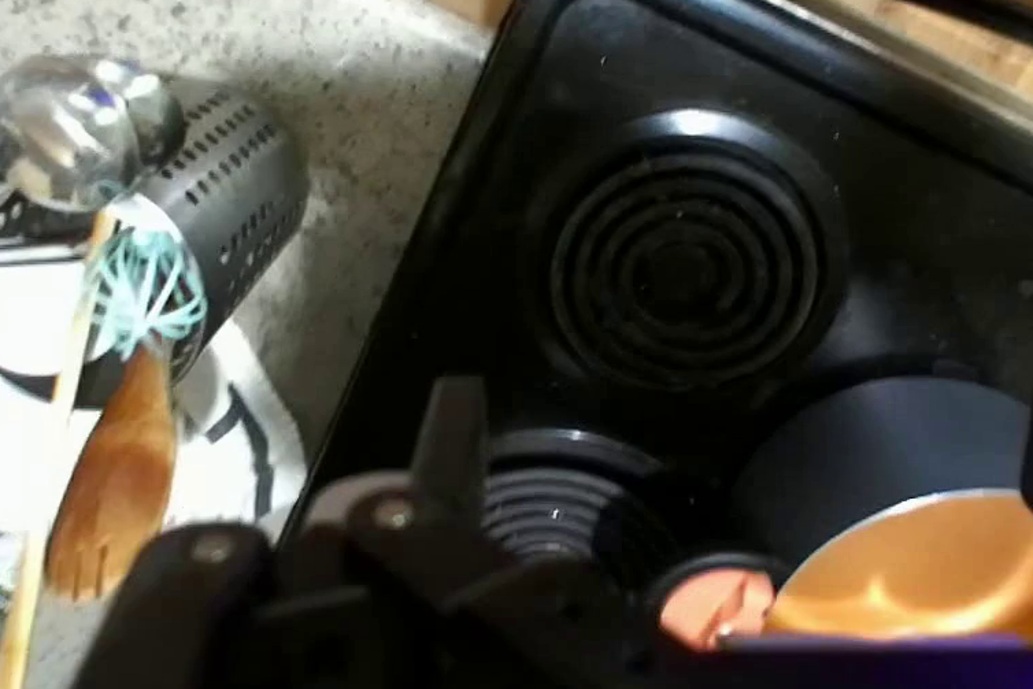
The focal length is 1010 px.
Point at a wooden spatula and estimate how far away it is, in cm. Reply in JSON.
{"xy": [121, 482], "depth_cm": 40.6}
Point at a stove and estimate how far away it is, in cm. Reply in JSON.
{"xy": [759, 215], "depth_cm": 55.7}
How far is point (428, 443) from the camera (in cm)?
13.6
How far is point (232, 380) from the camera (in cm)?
65.2
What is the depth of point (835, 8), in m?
0.555
